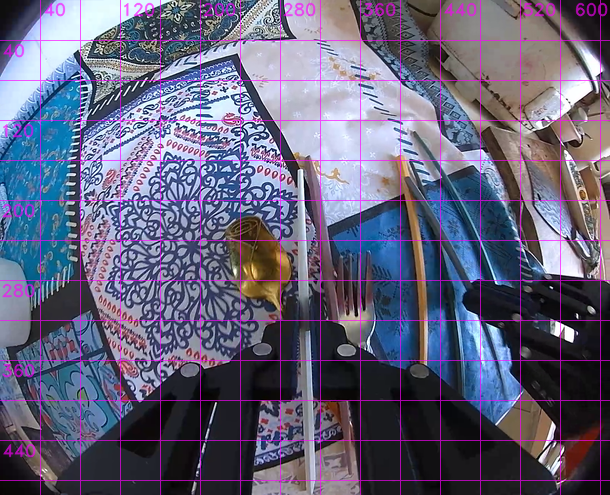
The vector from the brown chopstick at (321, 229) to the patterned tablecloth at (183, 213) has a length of 8.8 cm.
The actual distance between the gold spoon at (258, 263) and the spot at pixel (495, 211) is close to 20.9 cm.
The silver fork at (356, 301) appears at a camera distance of 14.0 cm.
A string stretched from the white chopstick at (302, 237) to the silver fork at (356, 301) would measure 5.3 cm.
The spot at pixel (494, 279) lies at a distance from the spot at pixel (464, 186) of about 9.0 cm.
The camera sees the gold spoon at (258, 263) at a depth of 12.3 cm.
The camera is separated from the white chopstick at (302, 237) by 12.8 cm.
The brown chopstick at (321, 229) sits 14.3 cm from the camera.
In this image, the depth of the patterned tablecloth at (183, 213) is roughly 13.3 cm.
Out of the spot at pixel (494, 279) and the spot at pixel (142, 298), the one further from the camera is the spot at pixel (494, 279).
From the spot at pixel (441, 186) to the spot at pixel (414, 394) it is 17.3 cm.
